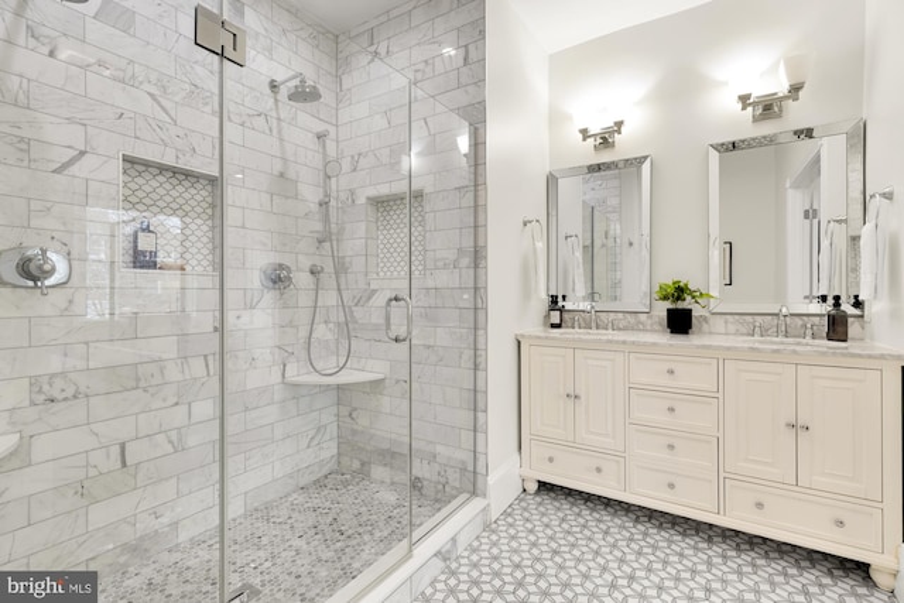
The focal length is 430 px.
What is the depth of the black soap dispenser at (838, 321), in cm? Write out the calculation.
Endpoints: (837, 294), (837, 342)
Physical size ≈ 22.4 cm
Size in the image = 342 − 294 = 48 px
Depth = focal length × physical size ÷ size in the image = 430 × 22.4 ÷ 48 = 200.7 cm
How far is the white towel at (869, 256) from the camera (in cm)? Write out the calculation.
Endpoints: (869, 221), (868, 300)
Physical size ≈ 33.9 cm
Size in the image = √((869 − 868)² + (300 − 221)²) = 79 px
Depth = focal length × physical size ÷ size in the image = 430 × 33.9 ÷ 79 = 184.5 cm
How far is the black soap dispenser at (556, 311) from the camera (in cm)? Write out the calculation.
Endpoints: (555, 294), (555, 328)
Physical size ≈ 22.2 cm
Size in the image = 328 − 294 = 34 px
Depth = focal length × physical size ÷ size in the image = 430 × 22.2 ÷ 34 = 280.8 cm
